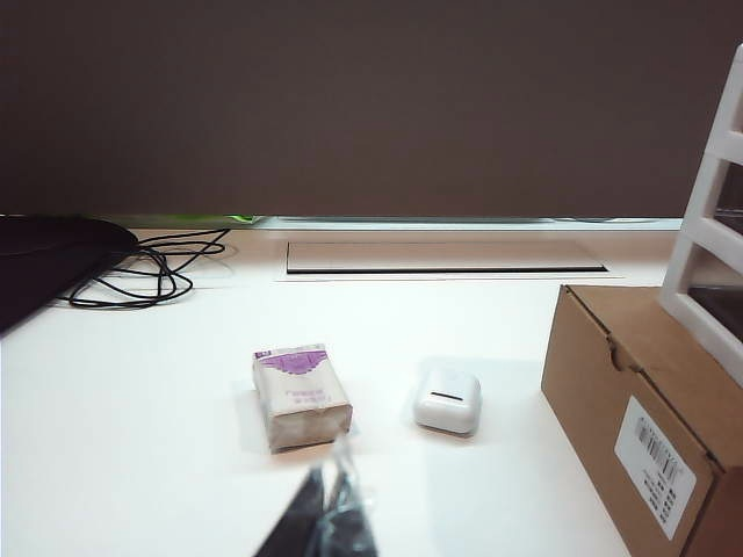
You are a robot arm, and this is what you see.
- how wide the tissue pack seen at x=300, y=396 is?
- 5.4 cm
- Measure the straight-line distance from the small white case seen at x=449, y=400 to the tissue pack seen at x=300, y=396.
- 9.7 cm
